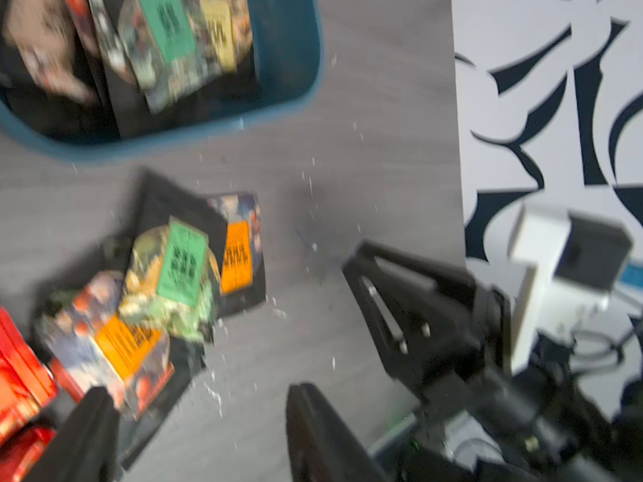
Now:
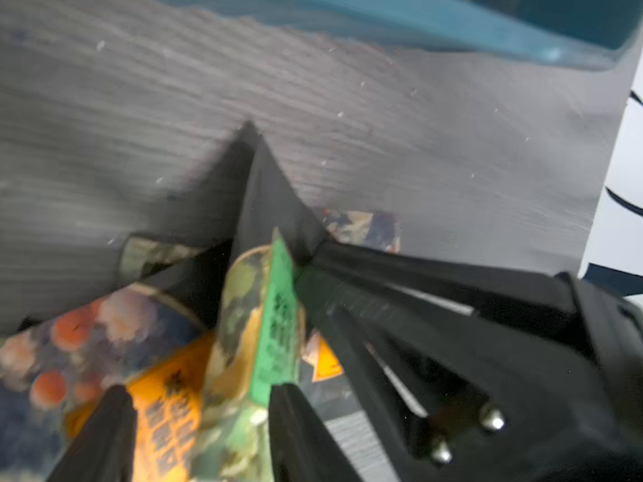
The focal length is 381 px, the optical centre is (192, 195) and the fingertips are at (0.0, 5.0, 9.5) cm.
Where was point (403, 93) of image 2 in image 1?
[238, 131]
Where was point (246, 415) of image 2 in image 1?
[159, 302]
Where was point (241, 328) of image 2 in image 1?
[148, 266]
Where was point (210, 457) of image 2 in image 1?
[132, 318]
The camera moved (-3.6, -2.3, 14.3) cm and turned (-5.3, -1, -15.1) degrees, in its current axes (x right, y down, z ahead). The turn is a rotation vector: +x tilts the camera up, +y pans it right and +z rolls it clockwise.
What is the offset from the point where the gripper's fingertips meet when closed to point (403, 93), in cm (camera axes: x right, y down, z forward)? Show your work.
In image 1: (238, 131)
Lens distortion: small
Corrected for the turn = (238, 131) rotated by (5.3, 1, 15.1) degrees = (266, 110)
Shift in x = 266 - 403 = -137 px
Pixels from centre = 266 - 192 = 74 px
Depth = (focal length * move right - pixels from centre * move ahead) / shift = (381 * (-3.6) - 74 * 14.3) / (-137) = (-1371.6 - 1058.2) / (-137) = -2429.8 / (-137) = 17.7 cm
Right of the camera ≈ 9.8 cm
Down from the camera ≈ -4.4 cm
From the fingertips = (right, down, depth) - fingertips = (9.8, -4.4, 17.7) - (0.0, 5.0, 9.5) = (9.8, -9.4, 8.2) cm
Between the fingers? no
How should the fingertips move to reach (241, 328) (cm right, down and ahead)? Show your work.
In image 1: (148, 266)
Lens distortion: small
Corrected for the turn = (148, 266) rotated by (5.3, 1, 15.1) degrees = (143, 218)
Shift in y = 218 - 328 = -110 px
Pixels from centre = 218 - 195 = 23 px
Depth = (focal length * move down - pixels from centre * move ahead) / shift = (381 * (-2.3) - 23 * 14.3) / (-110) = (-876.3 - 328.9) / (-110) = -1205.2 / (-110) = 11.0 cm
Right of the camera ≈ 1.4 cm
Down from the camera ≈ 3.6 cm
From the fingertips = (right, down, depth) - fingertips = (1.4, 3.6, 11.0) - (0.0, 5.0, 9.5) = (1.4, -1.4, 1.5) cm
Between the fingers? no
